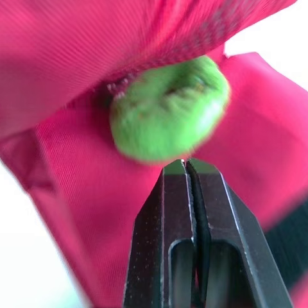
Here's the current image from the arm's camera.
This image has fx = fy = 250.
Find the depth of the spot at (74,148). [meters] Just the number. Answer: 0.125
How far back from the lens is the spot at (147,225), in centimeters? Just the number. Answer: 6.3
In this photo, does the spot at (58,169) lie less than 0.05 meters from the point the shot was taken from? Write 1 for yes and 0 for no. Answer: 0
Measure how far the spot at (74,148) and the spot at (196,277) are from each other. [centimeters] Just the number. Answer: 8.7
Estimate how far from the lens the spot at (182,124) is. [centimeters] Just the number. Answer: 10.9
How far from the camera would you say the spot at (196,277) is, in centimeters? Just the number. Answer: 6.3
